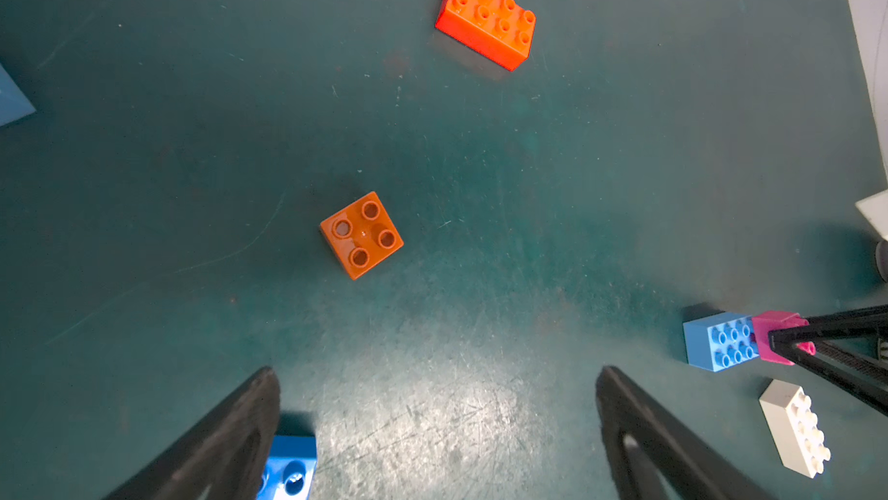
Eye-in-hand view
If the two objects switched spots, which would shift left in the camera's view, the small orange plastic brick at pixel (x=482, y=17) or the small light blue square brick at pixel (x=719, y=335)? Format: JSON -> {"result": "the small light blue square brick"}
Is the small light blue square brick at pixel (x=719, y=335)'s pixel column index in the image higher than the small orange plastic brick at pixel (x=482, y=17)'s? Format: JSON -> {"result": "yes"}
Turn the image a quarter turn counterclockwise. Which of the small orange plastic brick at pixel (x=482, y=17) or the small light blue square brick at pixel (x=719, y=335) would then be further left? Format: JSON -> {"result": "the small orange plastic brick"}
